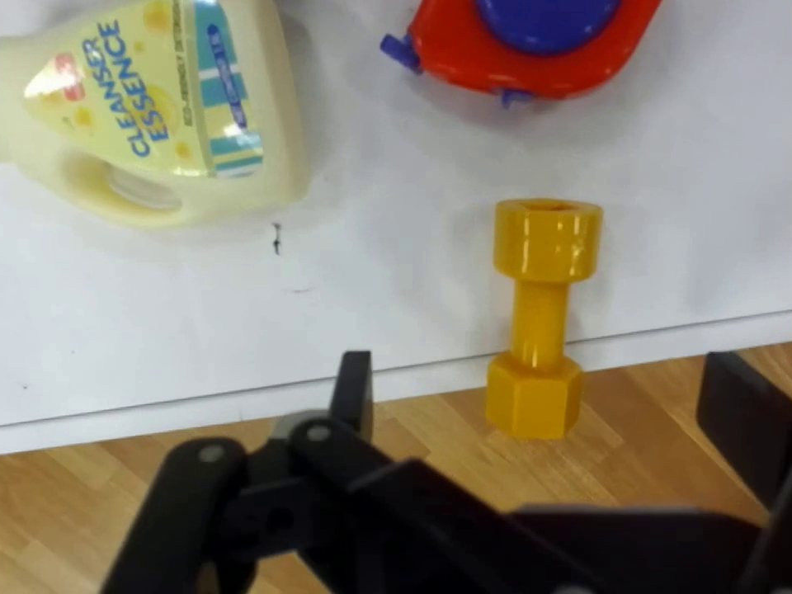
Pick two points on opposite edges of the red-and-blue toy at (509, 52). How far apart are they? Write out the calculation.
Real size: about 6.1 cm
Endpoints: (384, 52), (632, 52)
Size in the image = 632 - 384 = 248 px
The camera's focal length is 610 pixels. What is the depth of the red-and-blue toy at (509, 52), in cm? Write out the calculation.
Distance = focal length * real size / size in the image = 610 * 6.1 / 248 = 15.0 cm
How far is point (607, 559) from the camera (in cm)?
8.4
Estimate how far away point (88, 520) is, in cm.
36.4
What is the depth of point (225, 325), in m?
0.201
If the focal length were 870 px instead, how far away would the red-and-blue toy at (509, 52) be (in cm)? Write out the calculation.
Distance = focal length * real size / size in the image = 870 * 6.1 / 248 = 21.4 cm
